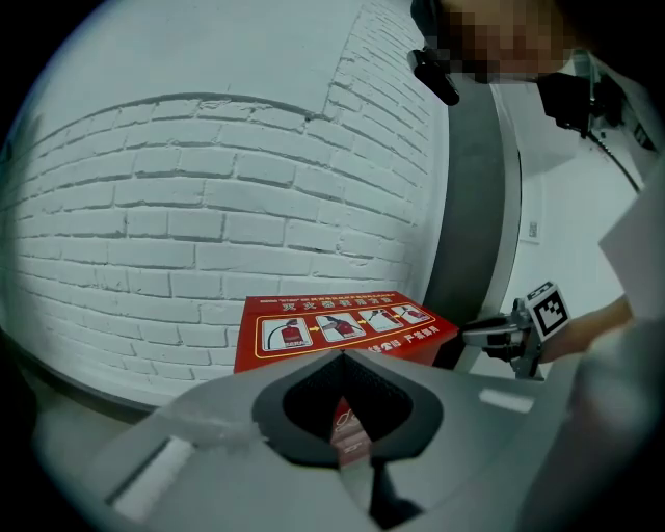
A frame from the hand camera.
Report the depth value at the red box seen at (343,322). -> 22.8 cm.
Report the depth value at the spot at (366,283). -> 43.0 cm.
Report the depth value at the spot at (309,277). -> 36.0 cm.
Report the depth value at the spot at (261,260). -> 30.8 cm.
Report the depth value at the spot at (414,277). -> 49.7 cm.
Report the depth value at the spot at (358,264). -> 40.5 cm.
